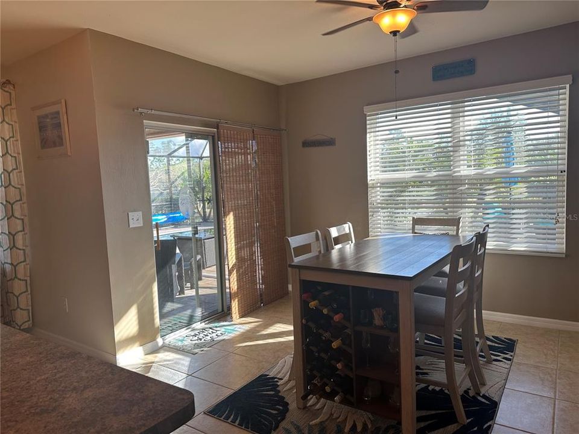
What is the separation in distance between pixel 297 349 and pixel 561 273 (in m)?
2.46

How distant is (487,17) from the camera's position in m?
2.89

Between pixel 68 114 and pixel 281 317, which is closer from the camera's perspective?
pixel 68 114

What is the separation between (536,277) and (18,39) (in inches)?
178

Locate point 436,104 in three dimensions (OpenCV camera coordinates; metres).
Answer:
(1.37, -1.05, 3.69)

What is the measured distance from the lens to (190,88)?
11.6ft

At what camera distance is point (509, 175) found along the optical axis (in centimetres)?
341

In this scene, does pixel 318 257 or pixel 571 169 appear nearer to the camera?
pixel 318 257

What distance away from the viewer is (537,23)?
10.0 feet

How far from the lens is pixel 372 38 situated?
3.21m

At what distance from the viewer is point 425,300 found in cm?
239

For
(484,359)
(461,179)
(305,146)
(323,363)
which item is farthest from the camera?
(305,146)

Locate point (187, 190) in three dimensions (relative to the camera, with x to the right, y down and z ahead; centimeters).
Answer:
(-94, -24, 363)

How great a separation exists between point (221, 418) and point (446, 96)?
10.5ft

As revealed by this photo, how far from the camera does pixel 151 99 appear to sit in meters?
3.20

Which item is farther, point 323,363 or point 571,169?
point 571,169

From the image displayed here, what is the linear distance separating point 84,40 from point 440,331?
120 inches

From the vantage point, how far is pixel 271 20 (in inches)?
109

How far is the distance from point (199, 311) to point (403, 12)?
3017 millimetres

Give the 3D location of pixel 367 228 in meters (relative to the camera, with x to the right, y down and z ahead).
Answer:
(0.82, 0.12, 4.18)

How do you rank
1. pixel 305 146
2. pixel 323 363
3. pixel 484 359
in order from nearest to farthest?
pixel 323 363, pixel 484 359, pixel 305 146

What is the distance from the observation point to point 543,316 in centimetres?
339

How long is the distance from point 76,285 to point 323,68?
3.04 metres
